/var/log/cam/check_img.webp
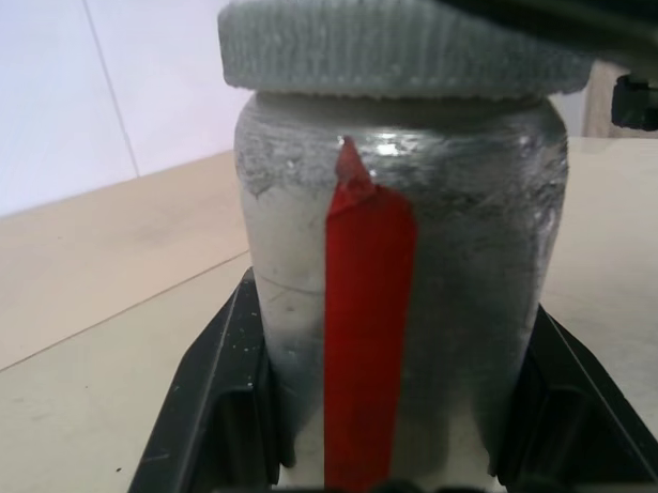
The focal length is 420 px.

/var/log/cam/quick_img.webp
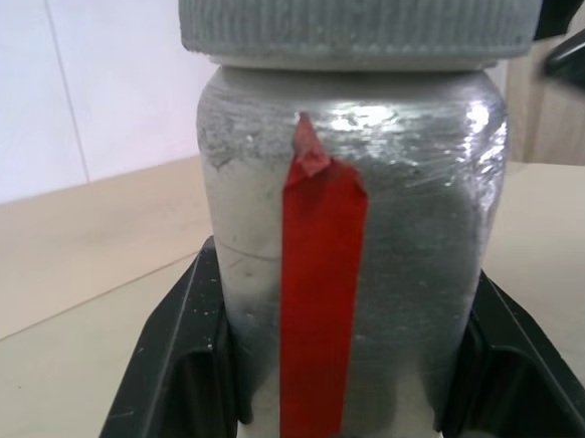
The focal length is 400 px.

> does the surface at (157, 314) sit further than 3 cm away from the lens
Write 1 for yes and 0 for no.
1
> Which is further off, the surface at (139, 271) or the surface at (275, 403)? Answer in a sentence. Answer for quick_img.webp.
Of the surface at (139, 271) and the surface at (275, 403), the more remote from the camera is the surface at (139, 271).
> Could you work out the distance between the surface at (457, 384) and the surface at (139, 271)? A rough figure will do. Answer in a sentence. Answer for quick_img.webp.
Measured point to point, the surface at (457, 384) and the surface at (139, 271) are 31 cm apart.
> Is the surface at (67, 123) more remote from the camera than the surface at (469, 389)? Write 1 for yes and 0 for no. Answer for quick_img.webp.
1
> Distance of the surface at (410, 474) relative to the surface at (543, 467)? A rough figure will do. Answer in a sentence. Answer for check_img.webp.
The direct distance between the surface at (543, 467) and the surface at (410, 474) works out to 2 cm.
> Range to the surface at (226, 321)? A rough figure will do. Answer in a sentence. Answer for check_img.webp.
Measured from the camera, the surface at (226, 321) is 7 cm away.
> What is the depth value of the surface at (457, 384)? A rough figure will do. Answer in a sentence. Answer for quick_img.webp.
From where the picture was taken, the surface at (457, 384) is about 7 cm away.
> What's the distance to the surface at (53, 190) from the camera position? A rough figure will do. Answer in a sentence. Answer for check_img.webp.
The estimated depth of the surface at (53, 190) from the camera is 55 cm.
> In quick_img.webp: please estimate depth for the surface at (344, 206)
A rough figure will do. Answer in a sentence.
The distance from the camera to the surface at (344, 206) is 6 cm.
